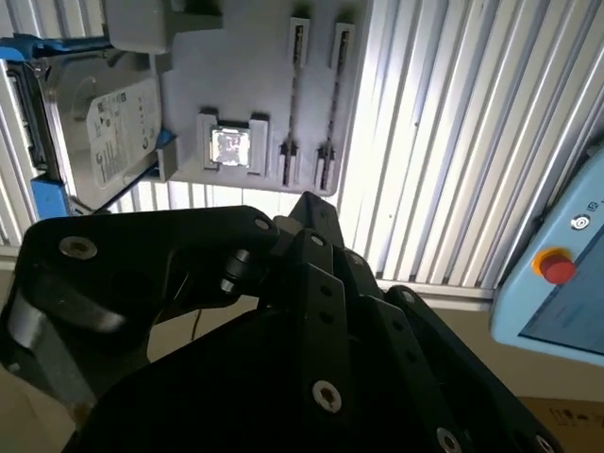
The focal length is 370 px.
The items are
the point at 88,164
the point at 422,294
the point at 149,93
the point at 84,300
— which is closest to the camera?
the point at 84,300

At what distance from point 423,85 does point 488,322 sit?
0.998 ft

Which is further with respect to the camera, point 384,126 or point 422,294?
point 422,294

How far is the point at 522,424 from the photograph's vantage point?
0.08 metres

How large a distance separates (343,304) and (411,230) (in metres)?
0.34

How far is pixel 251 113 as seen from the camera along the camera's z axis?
34.0 cm

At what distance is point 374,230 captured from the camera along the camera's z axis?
0.41 m

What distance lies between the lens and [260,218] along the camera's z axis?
11.4 centimetres

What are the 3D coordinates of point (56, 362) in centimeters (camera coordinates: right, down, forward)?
(-4.4, 2.4, 6.6)

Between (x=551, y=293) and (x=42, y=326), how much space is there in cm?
47.2

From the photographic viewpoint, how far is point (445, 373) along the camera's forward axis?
95mm

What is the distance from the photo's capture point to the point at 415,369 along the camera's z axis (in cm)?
7.7

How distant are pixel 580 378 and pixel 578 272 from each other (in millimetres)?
217

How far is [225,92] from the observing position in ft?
1.09

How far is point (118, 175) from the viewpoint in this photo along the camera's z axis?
276mm

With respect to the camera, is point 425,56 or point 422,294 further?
point 422,294

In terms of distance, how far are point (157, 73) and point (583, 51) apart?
356 mm

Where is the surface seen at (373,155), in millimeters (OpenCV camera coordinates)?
(71, -69, 366)

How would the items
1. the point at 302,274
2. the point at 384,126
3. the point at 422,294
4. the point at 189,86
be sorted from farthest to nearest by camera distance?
the point at 422,294 > the point at 384,126 > the point at 189,86 > the point at 302,274

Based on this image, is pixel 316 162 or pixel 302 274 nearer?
pixel 302 274

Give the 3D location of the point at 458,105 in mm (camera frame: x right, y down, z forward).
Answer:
(144, -111, 340)

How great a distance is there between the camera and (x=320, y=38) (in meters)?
0.31

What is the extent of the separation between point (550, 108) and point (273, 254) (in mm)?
348
